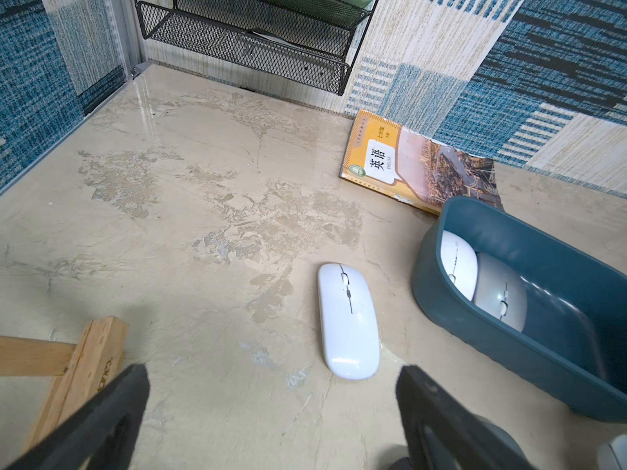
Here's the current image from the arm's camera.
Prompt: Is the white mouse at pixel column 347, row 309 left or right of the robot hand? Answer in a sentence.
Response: With respect to the fingers, the white mouse at pixel column 347, row 309 is located on the right.

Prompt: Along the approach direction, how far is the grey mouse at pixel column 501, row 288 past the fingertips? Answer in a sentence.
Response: Measured along the approach axis, the fingertips are short of the grey mouse at pixel column 501, row 288 by 18.2 cm.

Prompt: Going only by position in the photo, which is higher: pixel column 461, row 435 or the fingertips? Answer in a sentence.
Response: In the photo, the fingertips appear higher than pixel column 461, row 435.

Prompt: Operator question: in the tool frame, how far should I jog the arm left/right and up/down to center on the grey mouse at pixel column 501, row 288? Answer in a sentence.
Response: The alignment correction needed for the grey mouse at pixel column 501, row 288 in the end effector's frame is 26.4 cm to the right and 10.9 cm down.

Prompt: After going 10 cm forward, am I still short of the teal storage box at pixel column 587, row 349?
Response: yep

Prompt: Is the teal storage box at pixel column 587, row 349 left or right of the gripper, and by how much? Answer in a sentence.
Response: Measured left/right from the fingertips, the teal storage box at pixel column 587, row 349 sits 36.7 cm to the right.

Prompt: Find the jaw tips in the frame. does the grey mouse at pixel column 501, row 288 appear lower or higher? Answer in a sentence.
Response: In the frame, the grey mouse at pixel column 501, row 288 appears higher than the jaw tips.

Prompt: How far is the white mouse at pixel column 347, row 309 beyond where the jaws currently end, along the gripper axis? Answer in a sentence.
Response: Looking down the gripper's axis, the fingertips are behind the white mouse at pixel column 347, row 309 by 13.2 cm.

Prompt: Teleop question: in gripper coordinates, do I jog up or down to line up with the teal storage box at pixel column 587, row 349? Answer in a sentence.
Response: To aim directly at the teal storage box at pixel column 587, row 349, the end effector must shift, in its own frame, down.

